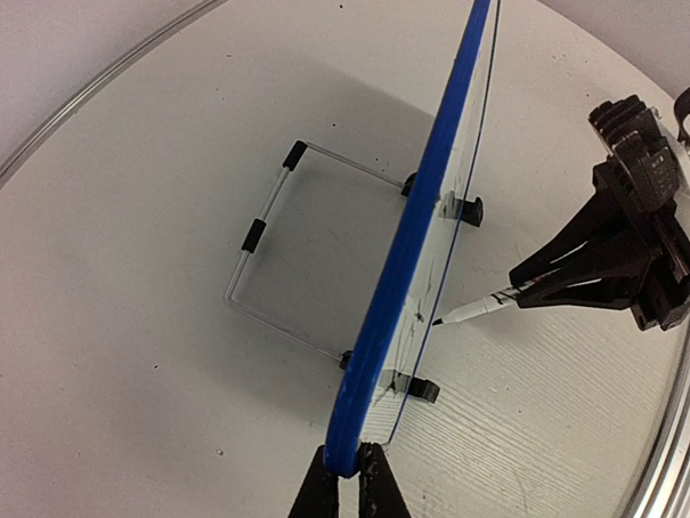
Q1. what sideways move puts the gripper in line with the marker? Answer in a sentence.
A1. My estimate is 9.2 centimetres right.

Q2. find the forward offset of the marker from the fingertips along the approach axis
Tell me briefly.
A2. Close to 13.2 centimetres.

